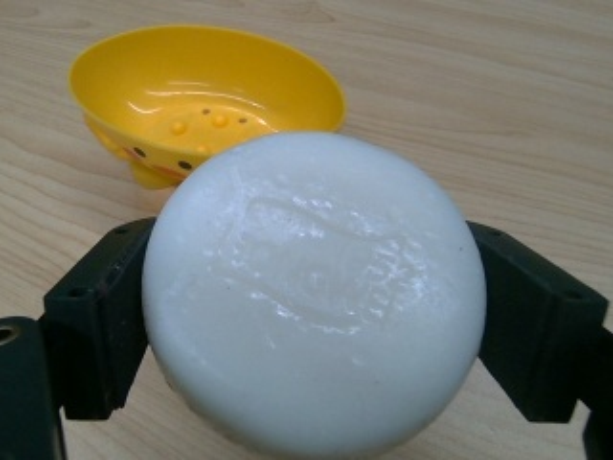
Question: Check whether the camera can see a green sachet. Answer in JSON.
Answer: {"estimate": false}

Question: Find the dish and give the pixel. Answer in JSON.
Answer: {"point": [207, 91]}

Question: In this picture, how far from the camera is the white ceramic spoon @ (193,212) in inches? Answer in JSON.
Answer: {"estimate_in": null}

